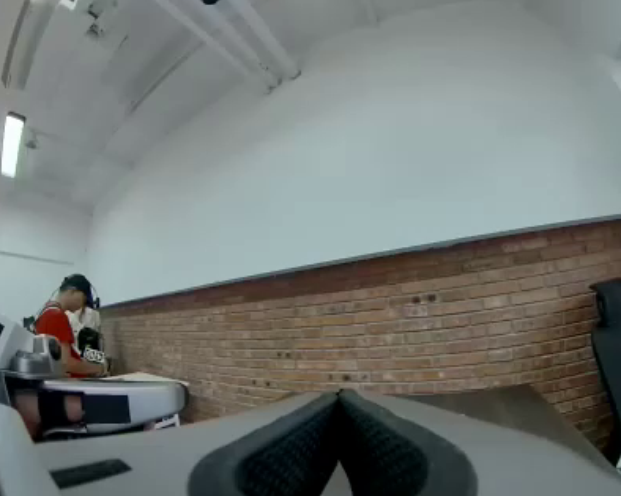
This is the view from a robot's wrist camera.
How far from the camera would you say pixel (427, 355) is? In cm, please. Reply in plain English.
Answer:
Somewhere near 92.3 cm.
distance from pixel (322, 303) to pixel (484, 134)? In cm, please. Reply in plain English.
Answer:
Estimated: 116.1 cm.
How far from the camera would you say pixel (246, 279) is? In cm, please. Reply in plain English.
Answer:
139.1 cm or so.
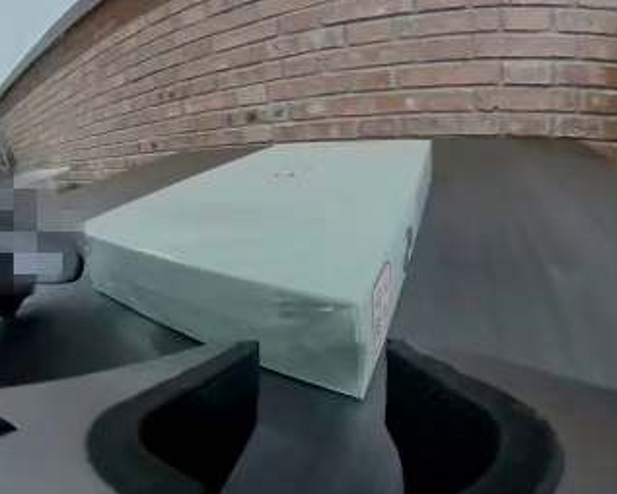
How far from the camera would you say pixel (238, 55) is? In cm, please. Reply in plain English.
Answer:
Somewhere near 73.5 cm.
distance from pixel (98, 148) to pixel (238, 55)? In cm, please. Reply in plain English.
Answer:
Estimated: 100.3 cm.
How far from the camera would you say pixel (271, 306) is? In cm, please. Reply in plain English.
Answer:
12.3 cm or so.
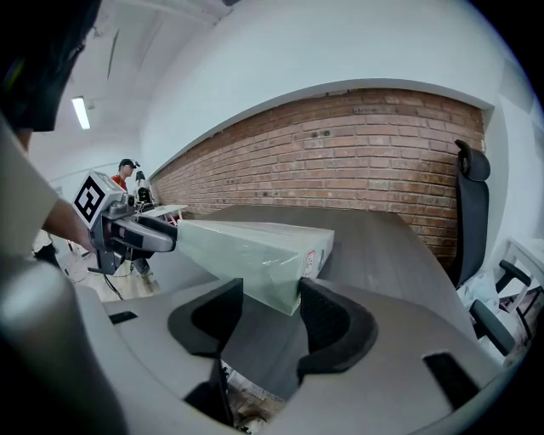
How far from the camera would you say pixel (267, 138) is? In cm, please. Reply in plain English.
Answer:
Somewhere near 81.8 cm.
distance from pixel (201, 163) to pixel (280, 122)? In cm, please. Reply in plain English.
Answer:
Estimated: 98.0 cm.
How far from the camera would you say pixel (184, 239) is? In cm, please. Reply in plain English.
Answer:
16.7 cm or so.
